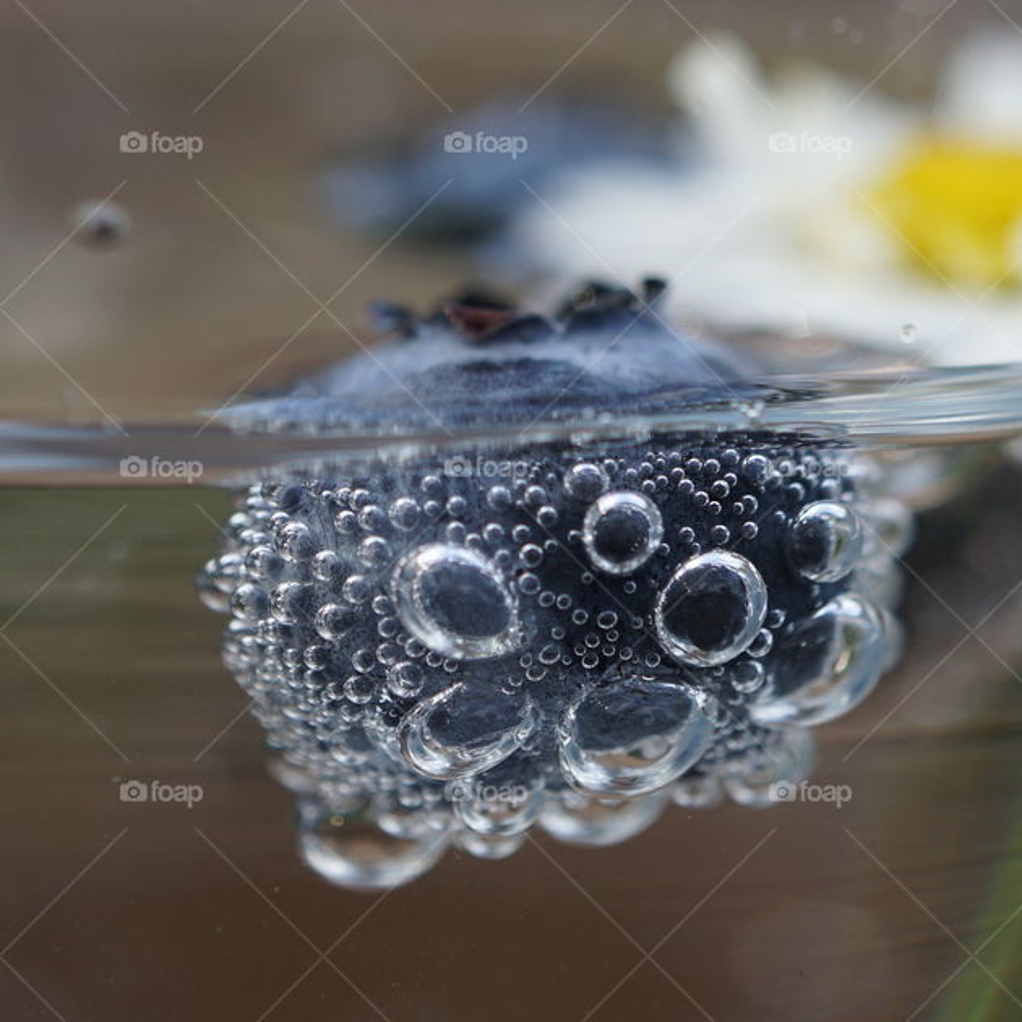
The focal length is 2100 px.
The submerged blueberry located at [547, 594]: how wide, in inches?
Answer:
around 0.6 inches
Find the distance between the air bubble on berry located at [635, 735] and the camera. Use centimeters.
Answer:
around 4.6 centimeters
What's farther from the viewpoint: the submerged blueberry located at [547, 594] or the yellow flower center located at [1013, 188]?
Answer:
the yellow flower center
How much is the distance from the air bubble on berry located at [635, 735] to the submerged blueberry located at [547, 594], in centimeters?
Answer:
around 0.4 centimeters
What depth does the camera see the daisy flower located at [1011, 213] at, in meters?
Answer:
around 0.070 meters
